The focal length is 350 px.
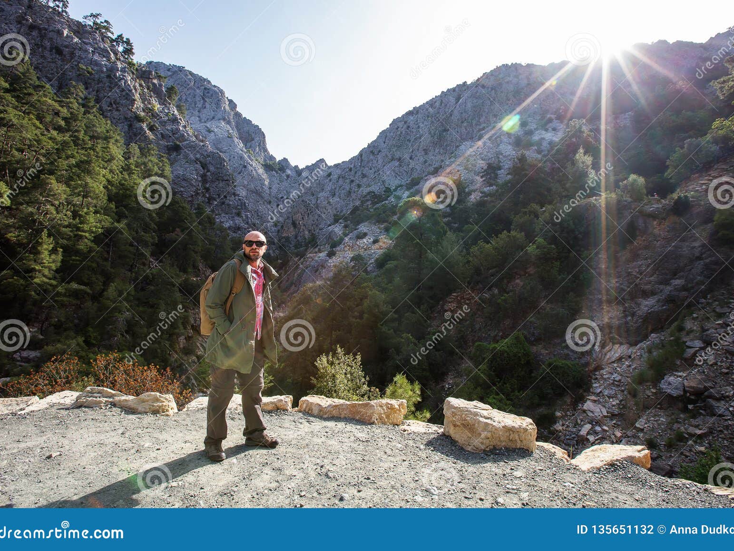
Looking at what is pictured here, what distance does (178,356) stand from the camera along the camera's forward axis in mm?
21605

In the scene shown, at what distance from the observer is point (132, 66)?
46533 millimetres

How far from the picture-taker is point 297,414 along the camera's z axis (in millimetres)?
5539

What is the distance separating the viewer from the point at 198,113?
74.1 meters

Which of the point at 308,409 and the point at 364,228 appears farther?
the point at 364,228

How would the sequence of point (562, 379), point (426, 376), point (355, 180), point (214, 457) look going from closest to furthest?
point (214, 457) → point (562, 379) → point (426, 376) → point (355, 180)

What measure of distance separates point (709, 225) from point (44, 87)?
40.0 metres

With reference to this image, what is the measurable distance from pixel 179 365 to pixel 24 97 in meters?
18.7

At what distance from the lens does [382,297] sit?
17.9m

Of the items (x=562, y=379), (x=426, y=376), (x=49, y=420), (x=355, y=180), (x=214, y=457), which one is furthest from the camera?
(x=355, y=180)

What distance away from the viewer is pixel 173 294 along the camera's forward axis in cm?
2498

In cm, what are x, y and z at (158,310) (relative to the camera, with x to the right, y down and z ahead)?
(-1357, 226, 2288)

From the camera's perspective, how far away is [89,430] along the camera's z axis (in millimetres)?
4543

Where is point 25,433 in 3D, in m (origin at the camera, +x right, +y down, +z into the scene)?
(-4.26, 1.96, 4.39)

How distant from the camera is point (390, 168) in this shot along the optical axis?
5813 cm

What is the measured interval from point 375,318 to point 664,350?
438 inches

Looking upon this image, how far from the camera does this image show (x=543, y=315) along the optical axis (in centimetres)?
1575

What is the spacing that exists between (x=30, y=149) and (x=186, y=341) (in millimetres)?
13585

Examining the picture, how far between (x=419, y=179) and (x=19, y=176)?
41.7m

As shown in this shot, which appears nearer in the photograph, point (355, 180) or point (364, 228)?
point (364, 228)

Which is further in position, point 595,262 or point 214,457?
point 595,262

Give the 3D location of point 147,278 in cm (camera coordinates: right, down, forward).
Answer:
(-1586, 23, 2535)

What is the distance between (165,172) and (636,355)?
41.1 m
